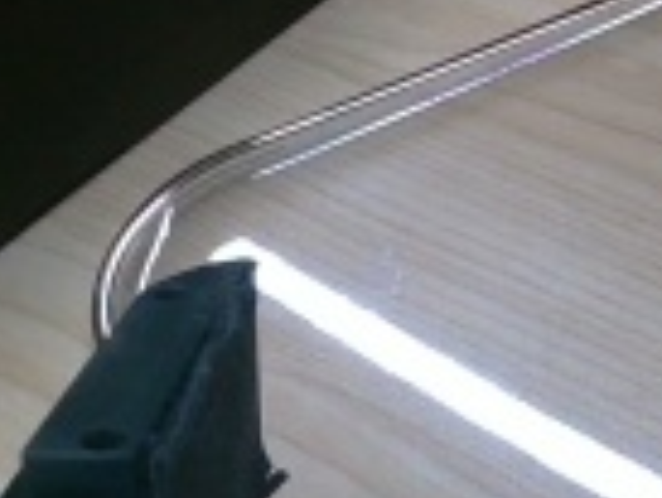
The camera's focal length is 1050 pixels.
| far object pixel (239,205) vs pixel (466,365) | pixel (239,205) |
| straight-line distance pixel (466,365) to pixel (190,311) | 11.2 centimeters |
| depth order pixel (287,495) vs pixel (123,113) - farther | pixel (123,113) |
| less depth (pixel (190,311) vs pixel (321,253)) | pixel (190,311) |
